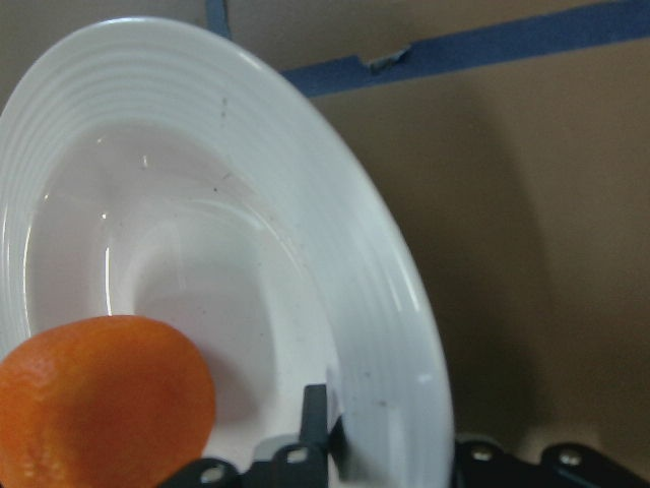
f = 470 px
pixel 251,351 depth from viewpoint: 16.9 cm
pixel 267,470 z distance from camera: 11.0 cm
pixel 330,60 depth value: 14.6 cm
